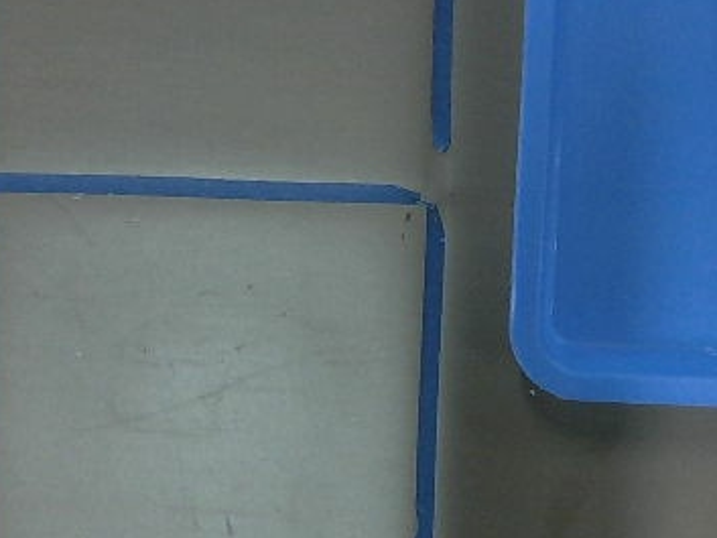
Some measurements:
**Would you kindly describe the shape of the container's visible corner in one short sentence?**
The container's visible corner is rounded.

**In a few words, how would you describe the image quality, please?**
Slightly soft and grainy, with dim edges.

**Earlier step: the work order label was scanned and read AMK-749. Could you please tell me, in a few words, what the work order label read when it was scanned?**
It read AMK-749.

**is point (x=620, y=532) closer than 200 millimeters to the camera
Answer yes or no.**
No.

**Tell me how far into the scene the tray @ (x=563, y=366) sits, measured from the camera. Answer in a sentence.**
The camera's distance to the tray @ (x=563, y=366) comes out to 461 millimeters.

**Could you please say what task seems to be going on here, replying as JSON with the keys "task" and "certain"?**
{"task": "unclear; no object is being handled in view", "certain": false}

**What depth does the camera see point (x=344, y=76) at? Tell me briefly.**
The camera sees point (x=344, y=76) at a depth of 483 millimeters.

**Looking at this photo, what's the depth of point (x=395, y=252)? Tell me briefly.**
Looking through the camera, point (x=395, y=252) is about 490 millimeters away.

